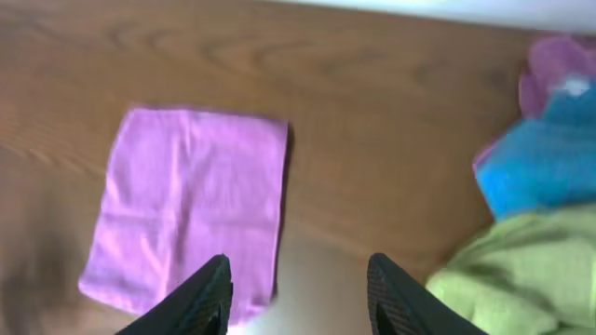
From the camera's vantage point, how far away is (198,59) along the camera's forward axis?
1.623 feet

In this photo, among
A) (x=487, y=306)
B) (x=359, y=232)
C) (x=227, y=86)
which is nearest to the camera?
(x=487, y=306)

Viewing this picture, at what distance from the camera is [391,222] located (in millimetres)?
384

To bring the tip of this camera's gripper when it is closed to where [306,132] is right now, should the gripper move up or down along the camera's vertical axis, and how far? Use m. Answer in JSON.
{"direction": "up", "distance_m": 0.082}

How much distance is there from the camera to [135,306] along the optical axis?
0.42 meters

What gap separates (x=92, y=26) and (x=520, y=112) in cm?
71.3

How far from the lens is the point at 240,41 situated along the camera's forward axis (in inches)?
19.15

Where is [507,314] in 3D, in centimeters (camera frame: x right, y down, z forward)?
(19.2, 13.5, 27.1)

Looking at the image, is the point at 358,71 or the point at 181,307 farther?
the point at 358,71

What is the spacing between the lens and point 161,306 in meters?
0.06

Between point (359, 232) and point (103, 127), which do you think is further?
point (103, 127)

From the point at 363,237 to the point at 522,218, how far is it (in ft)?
0.56

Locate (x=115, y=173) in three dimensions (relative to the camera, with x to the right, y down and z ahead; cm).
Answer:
(-28.4, 1.2, 47.5)

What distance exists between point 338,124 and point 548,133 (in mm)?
238

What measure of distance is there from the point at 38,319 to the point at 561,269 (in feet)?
2.20

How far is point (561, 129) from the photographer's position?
1.052 feet

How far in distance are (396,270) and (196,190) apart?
1.320 feet

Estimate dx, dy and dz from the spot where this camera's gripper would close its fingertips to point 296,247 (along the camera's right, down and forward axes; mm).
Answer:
(2, 74, 305)

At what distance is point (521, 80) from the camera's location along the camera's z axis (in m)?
0.39

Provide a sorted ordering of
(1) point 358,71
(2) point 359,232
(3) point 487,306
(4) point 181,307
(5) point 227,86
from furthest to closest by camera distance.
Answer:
(5) point 227,86
(1) point 358,71
(2) point 359,232
(3) point 487,306
(4) point 181,307

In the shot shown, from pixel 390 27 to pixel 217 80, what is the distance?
27.5 centimetres

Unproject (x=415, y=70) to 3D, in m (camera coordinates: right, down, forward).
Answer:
(0.169, -0.134, 0.421)

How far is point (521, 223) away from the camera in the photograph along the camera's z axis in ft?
1.01

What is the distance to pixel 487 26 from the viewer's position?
1.359 feet

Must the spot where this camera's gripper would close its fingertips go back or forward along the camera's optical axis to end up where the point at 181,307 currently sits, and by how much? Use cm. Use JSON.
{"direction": "back", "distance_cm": 3.0}

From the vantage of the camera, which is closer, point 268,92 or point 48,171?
point 268,92

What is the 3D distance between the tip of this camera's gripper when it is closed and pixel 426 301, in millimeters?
41
